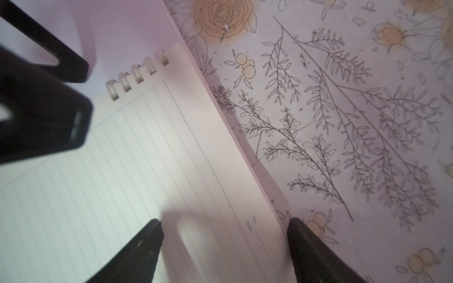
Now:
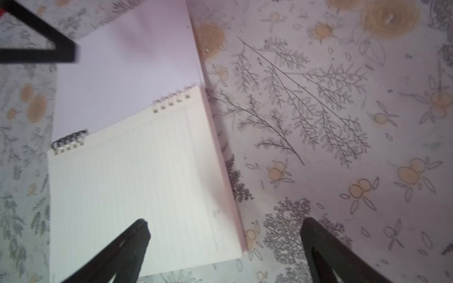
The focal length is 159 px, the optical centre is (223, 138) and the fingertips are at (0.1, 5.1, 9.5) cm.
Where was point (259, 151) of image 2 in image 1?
[293, 194]
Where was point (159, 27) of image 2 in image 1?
out of view
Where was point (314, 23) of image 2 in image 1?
[383, 22]
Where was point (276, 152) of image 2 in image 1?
[316, 198]
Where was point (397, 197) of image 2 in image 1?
out of view
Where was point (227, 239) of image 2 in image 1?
out of view
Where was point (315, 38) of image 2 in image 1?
[381, 44]
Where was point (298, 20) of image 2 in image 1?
[362, 12]
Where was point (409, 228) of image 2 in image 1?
out of view
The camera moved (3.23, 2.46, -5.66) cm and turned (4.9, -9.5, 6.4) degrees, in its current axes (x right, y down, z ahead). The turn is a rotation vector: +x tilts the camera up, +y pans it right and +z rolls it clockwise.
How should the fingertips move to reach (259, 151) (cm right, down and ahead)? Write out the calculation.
In image 1: (293, 194)
Lens distortion: small
With the camera's turn undone = (293, 194) rotated by (-4.9, 9.5, -6.4) degrees = (338, 205)
Parallax in x = 338 - 259 = 79 px
Pixels from centre = 338 - 223 = 115 px
Depth = (focal length × move right - pixels from centre × move ahead) / parallax = (159 × 3.23 - 115 × (-5.66)) / 79 = (513.57 - (-650.9)) / 79 = 1164.47 / 79 = 14.7 cm
Right of the camera = (x - centre x) × depth / focal length = (259 - 223) × 14.7 / 159 = 3.3 cm
Down from the camera = (y - centre y) × depth / focal length = (151 - 138) × 14.7 / 159 = 1.2 cm
From the fingertips = (right, down, depth) - fingertips = (3.3, 1.2, 14.7) - (0.1, 5.1, 9.5) = (3.2, -3.9, 5.2) cm
Between the fingers? no
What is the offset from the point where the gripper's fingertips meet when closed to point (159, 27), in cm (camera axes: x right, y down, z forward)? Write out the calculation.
In image 1: out of view, so can't triangulate
Depth ≈ 20.2 cm
Right of the camera ≈ -8.2 cm
Down from the camera ≈ -13.2 cm
From the fingertips = (right, down, depth) - fingertips = (-8.2, -13.2, 20.2) - (0.1, 5.1, 9.5) = (-8.3, -18.3, 10.7) cm
Between the fingers? no
